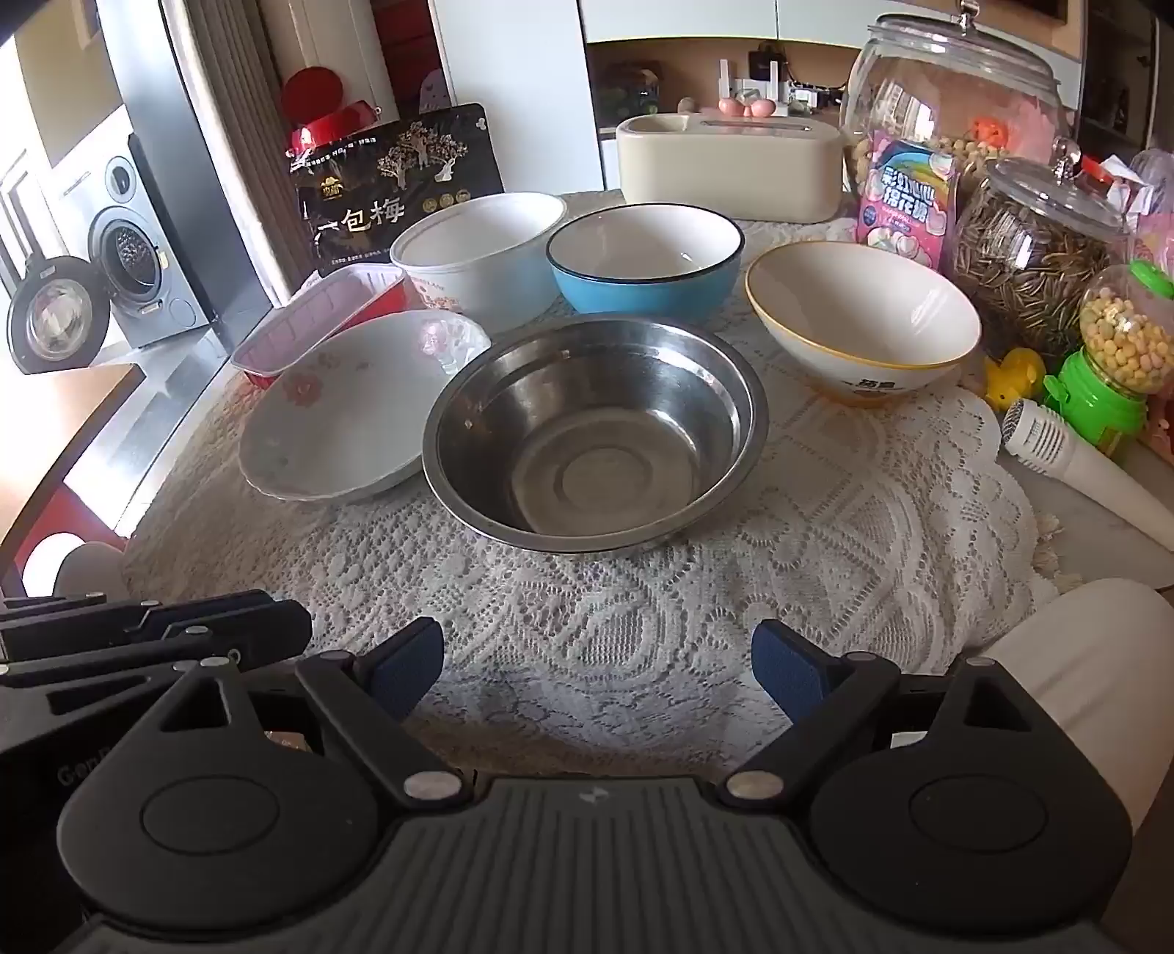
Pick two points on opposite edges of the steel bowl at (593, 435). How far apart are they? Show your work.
Physical size ≈ 16.8 cm
Edges: (426, 473), (765, 398)
Apparent size = sqrt((765 - 426)^2 + (473 - 398)^2) = 347 px
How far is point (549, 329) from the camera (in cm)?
31.6
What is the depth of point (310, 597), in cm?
27.9
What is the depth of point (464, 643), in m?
0.254
